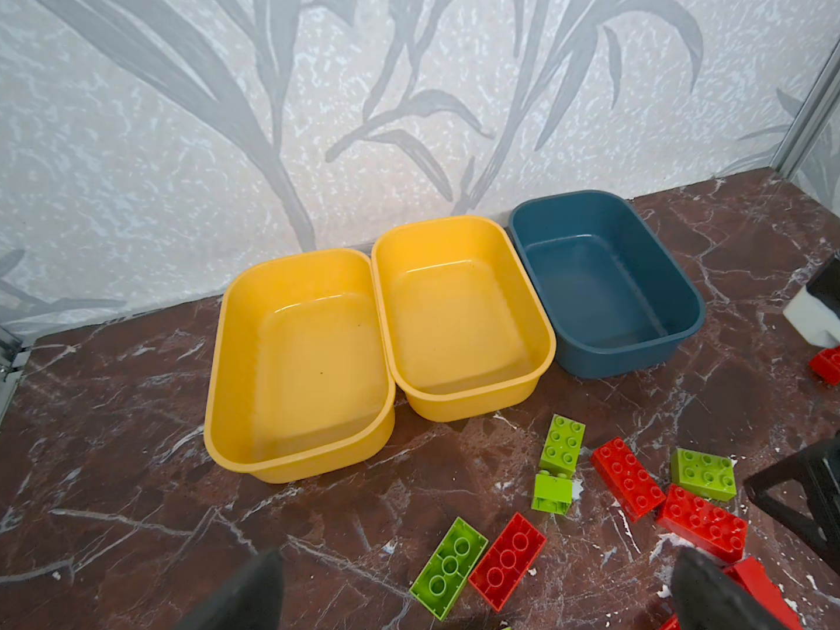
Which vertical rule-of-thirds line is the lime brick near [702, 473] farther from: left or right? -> Left.
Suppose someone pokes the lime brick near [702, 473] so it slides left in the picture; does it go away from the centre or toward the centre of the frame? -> Toward the centre.
